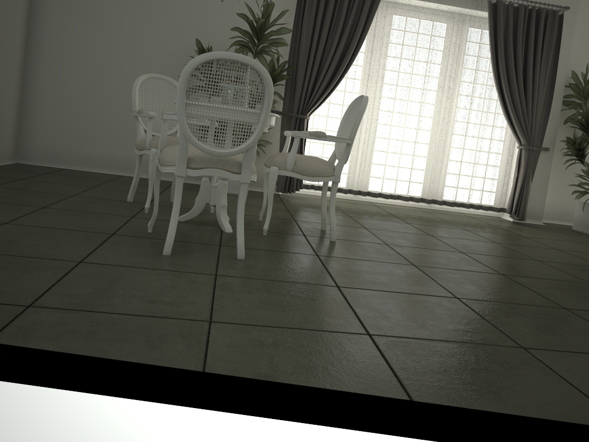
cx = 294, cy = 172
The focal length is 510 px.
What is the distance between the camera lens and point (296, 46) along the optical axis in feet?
18.9

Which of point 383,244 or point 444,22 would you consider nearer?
point 383,244

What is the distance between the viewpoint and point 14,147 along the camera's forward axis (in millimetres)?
5624

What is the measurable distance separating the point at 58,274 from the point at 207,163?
899 mm

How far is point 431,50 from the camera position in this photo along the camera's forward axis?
606cm

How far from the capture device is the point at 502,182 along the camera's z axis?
247 inches

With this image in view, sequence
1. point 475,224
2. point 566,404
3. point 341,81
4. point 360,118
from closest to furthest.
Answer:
point 566,404, point 360,118, point 475,224, point 341,81

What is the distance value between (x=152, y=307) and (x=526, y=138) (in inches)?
212

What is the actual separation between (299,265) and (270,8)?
306 cm

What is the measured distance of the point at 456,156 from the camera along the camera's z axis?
6.20 m

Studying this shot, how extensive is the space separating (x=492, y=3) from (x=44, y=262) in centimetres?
566

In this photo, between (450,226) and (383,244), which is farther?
(450,226)

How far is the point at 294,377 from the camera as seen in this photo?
1.47 m

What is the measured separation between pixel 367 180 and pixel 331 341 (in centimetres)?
441

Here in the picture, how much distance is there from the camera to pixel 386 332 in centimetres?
193

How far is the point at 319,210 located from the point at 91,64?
10.1ft

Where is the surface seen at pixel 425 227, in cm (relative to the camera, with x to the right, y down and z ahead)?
(127, 52, 489)

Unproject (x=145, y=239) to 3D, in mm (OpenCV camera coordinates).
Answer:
(-848, 381, 2897)

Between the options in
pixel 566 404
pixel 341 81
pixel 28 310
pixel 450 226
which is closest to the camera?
pixel 566 404

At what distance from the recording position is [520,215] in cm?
607

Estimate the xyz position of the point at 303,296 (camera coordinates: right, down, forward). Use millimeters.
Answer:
(42, 544, 2244)

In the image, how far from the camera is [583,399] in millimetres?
1579

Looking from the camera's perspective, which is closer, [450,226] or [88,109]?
[450,226]
